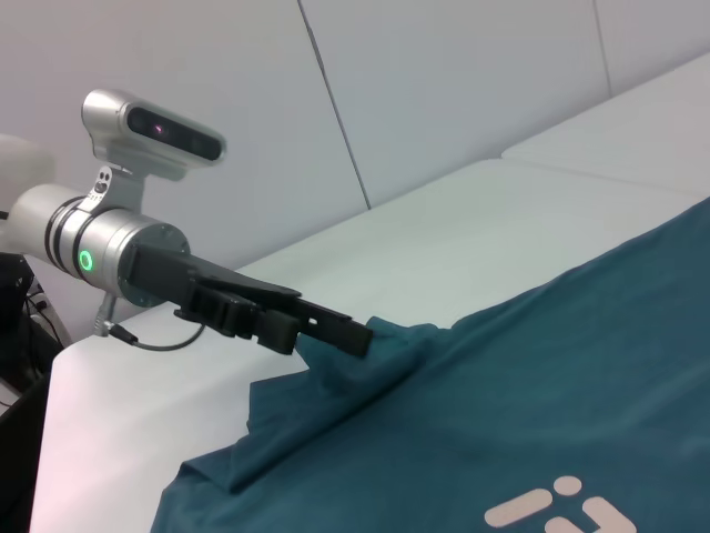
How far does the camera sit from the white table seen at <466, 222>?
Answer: 70.7 centimetres
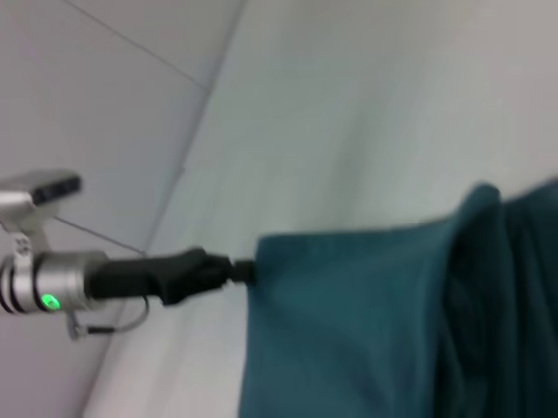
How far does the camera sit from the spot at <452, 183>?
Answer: 40.5 centimetres
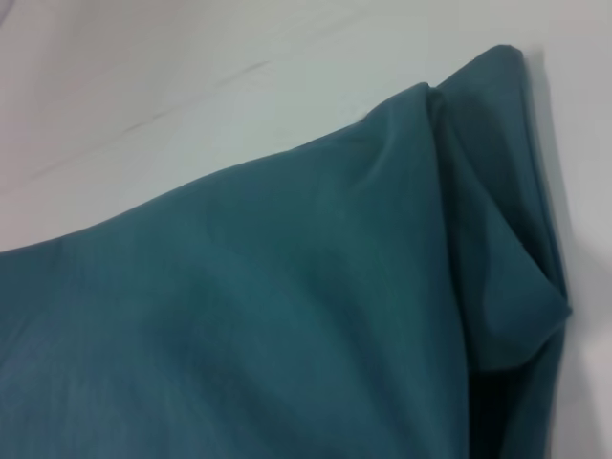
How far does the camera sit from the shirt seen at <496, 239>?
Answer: 23.9 centimetres
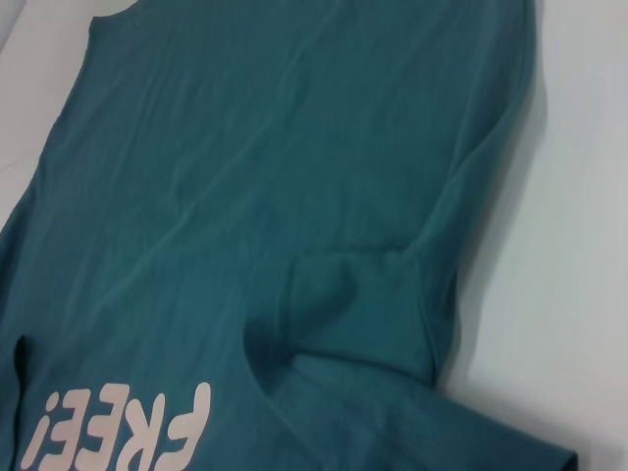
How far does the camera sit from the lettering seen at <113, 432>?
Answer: 35.1 centimetres
